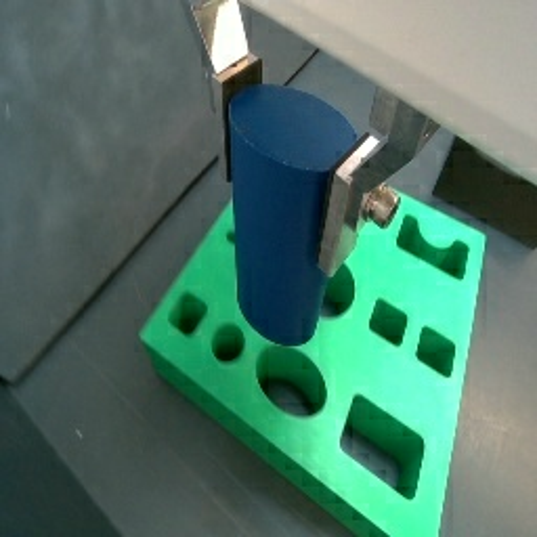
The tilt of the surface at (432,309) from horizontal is 1 degree.
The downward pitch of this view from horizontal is 53 degrees.
